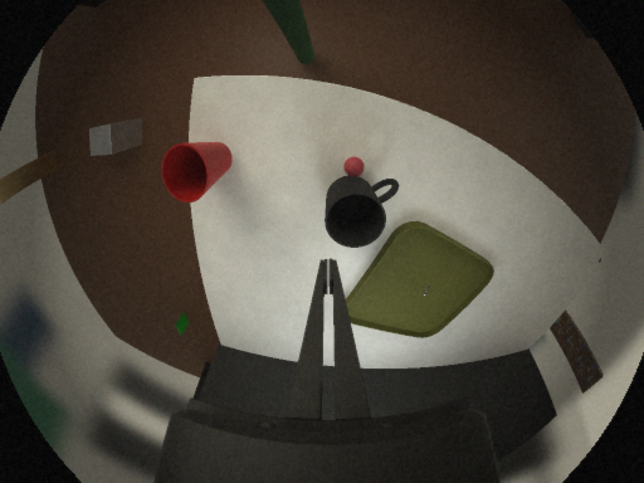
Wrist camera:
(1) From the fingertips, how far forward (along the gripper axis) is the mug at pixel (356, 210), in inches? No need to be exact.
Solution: about 9 inches
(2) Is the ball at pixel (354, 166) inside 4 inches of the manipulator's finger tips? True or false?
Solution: false
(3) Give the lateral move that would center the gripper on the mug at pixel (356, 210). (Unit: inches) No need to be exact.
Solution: 2 inches right
